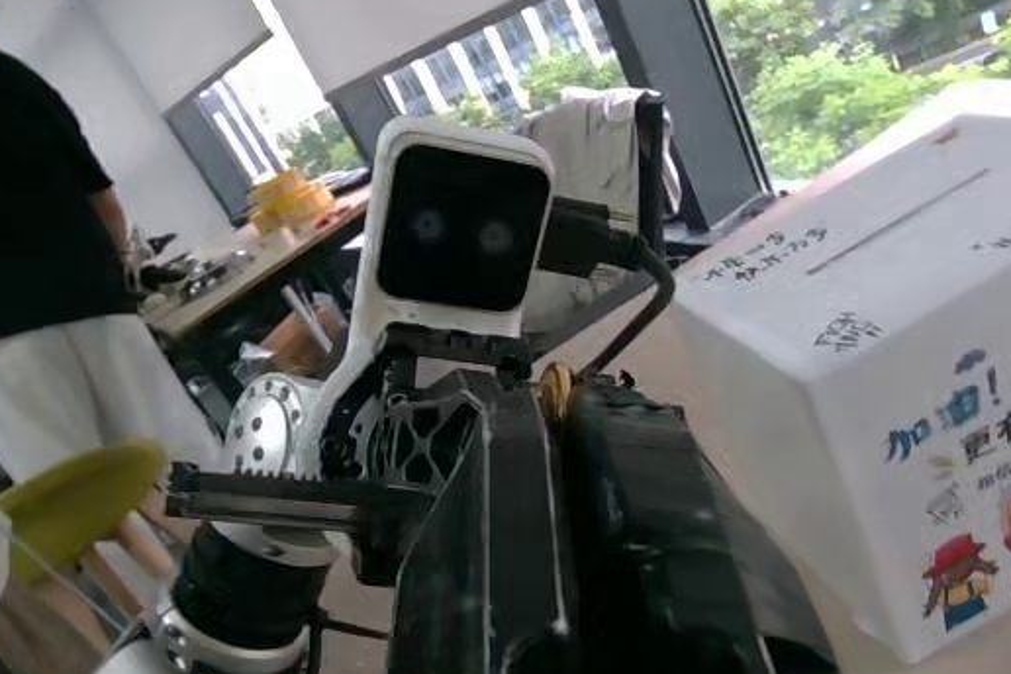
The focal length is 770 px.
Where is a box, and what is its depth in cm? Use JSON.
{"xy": [898, 336], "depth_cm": 24.2}
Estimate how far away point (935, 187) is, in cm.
29.3
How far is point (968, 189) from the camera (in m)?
0.28
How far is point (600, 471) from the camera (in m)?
0.07
